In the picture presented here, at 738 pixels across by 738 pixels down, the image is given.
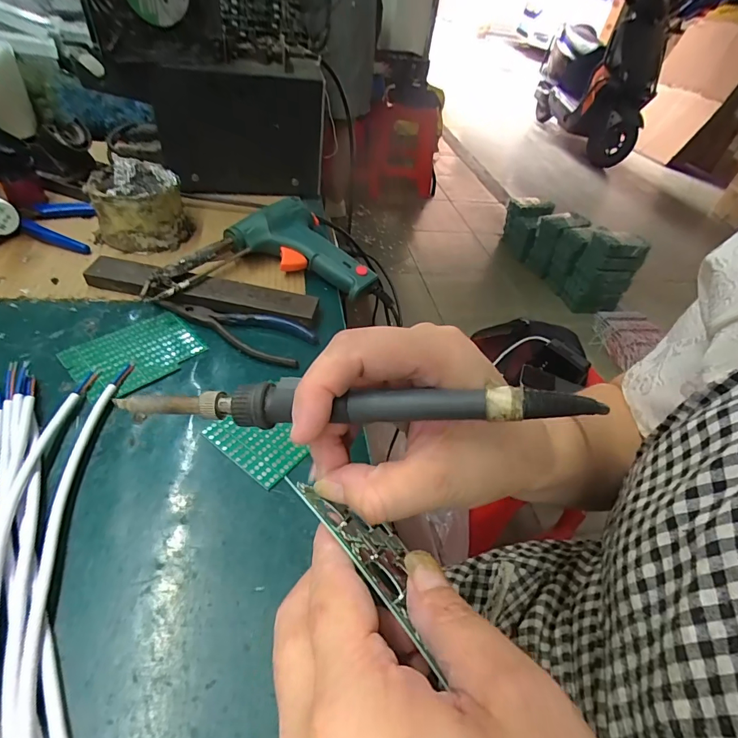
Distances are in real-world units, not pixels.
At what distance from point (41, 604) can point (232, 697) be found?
0.110 metres

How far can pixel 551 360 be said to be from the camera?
760mm

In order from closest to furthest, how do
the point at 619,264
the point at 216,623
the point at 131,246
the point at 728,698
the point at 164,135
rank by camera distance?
the point at 728,698 → the point at 216,623 → the point at 131,246 → the point at 164,135 → the point at 619,264

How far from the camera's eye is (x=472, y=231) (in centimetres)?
241.3

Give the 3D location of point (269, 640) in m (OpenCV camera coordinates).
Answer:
(-0.051, 0.139, 0.217)

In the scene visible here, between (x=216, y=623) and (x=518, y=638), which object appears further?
(x=518, y=638)

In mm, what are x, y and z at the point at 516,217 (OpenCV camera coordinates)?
(784, -808, 2256)

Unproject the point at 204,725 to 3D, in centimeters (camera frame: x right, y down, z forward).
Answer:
(-7.4, 16.1, 19.2)

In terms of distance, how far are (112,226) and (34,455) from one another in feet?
0.823

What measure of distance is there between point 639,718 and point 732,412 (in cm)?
12.8

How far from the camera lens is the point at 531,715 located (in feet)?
0.324

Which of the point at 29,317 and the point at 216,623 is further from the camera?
the point at 29,317

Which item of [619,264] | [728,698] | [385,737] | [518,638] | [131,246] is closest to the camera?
[385,737]

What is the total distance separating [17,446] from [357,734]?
289 millimetres

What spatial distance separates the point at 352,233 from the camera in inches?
81.76

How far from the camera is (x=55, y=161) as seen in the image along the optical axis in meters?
0.488

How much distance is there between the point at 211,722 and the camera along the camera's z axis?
193 mm

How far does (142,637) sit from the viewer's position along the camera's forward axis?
0.213 m

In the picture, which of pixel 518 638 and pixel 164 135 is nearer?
pixel 518 638

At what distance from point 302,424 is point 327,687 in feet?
0.271

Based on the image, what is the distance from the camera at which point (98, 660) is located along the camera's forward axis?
204 mm

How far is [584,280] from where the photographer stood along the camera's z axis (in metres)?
1.832

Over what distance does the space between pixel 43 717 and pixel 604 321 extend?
197.5 cm
